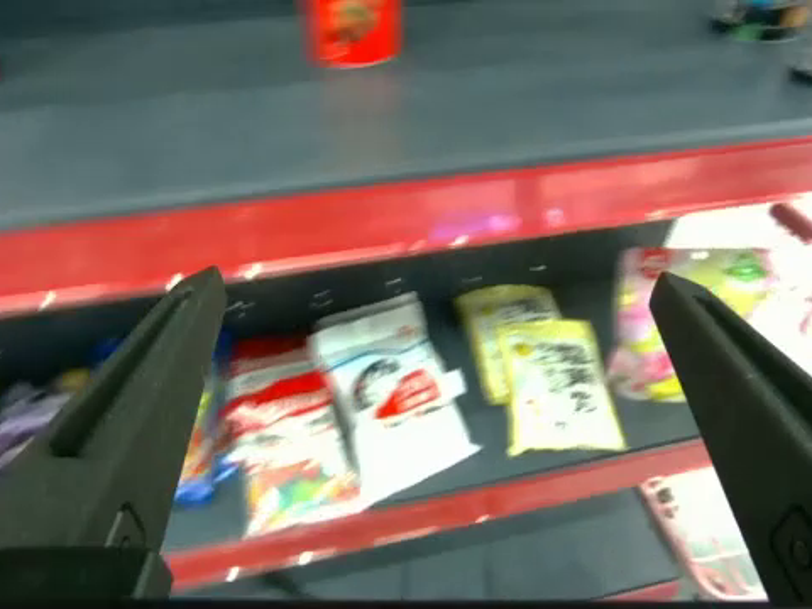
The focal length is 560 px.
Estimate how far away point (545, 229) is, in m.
0.328
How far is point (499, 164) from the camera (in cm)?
31.0
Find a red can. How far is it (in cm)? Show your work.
Pixel: (352, 27)
Edge pixels: (308, 33), (401, 33)
Apparent size = 401 - 308 = 93 px
Actual size ≈ 7.1 cm
Distance = focal length × actual size / apparent size = 560 × 7.1 / 93 = 42.8 cm
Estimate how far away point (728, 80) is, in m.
0.385
